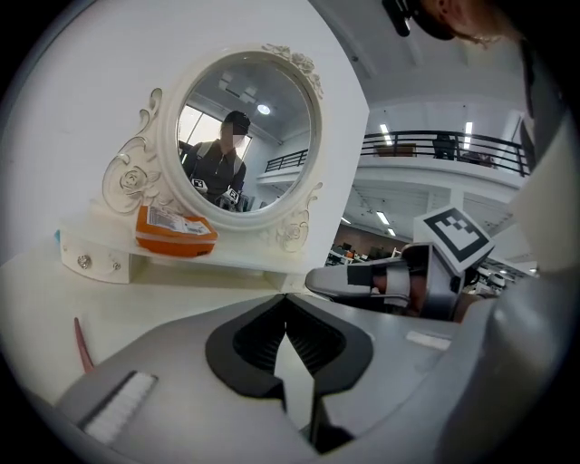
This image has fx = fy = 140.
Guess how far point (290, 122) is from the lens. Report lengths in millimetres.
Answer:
I'd estimate 421 mm.
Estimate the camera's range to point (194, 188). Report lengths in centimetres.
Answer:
I'd say 28.9 cm.
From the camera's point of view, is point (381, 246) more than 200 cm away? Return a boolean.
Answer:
True
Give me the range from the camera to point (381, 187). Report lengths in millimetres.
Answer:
Approximately 2559 mm.
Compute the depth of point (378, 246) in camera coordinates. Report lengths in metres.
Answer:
It's 4.332 m away.
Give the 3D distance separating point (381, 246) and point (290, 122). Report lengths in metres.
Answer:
~5.196 m
